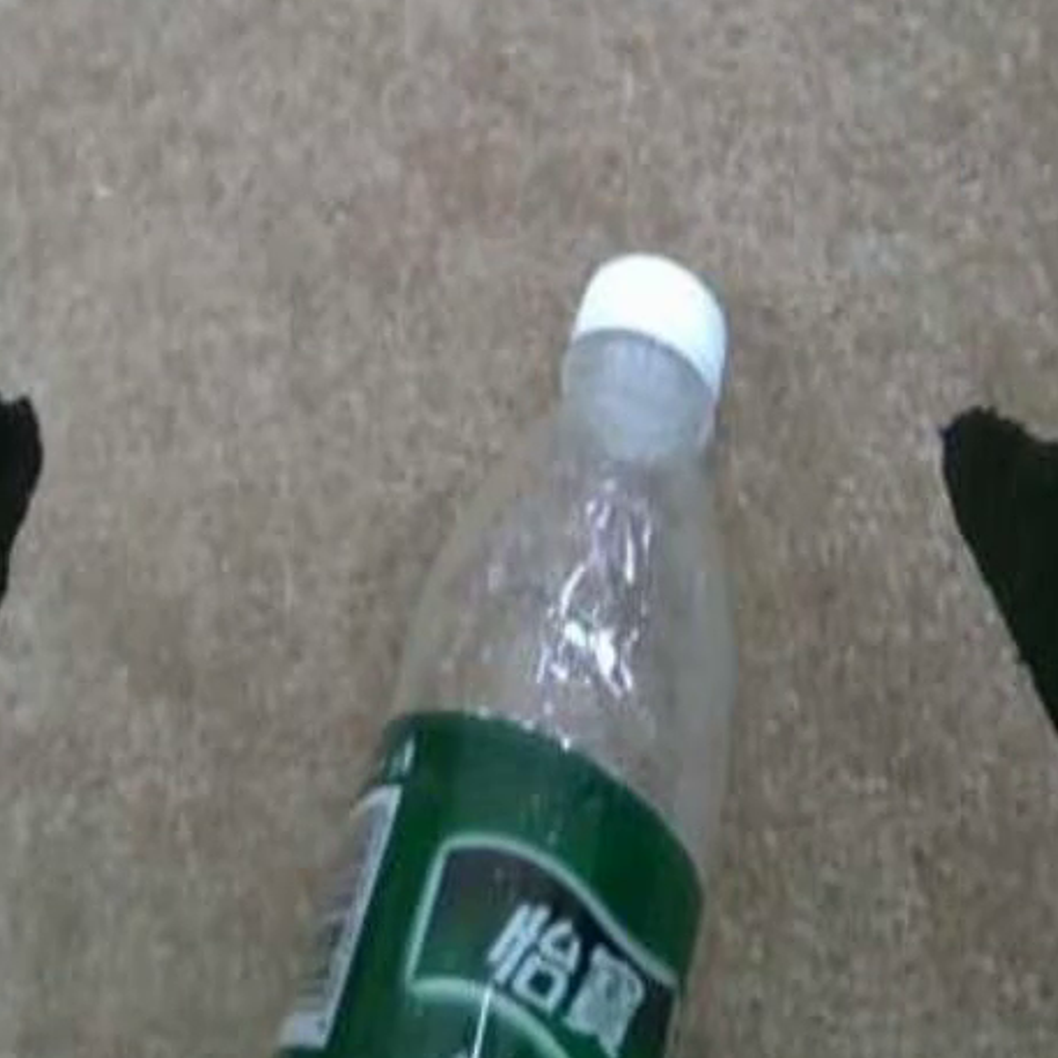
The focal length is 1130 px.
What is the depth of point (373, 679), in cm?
25.1
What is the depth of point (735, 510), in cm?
25.0
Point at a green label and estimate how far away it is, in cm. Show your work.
Location: (478, 1024)
Edge pixels: (321, 926), (679, 1003)
Size in pixels = sqrt((679 - 321)^2 + (1003 - 926)^2) = 366 px
True size: about 5.4 cm
Depth = focal length * true size / size in pixels = 1130 * 5.4 / 366 = 16.7 cm
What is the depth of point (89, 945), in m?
0.24
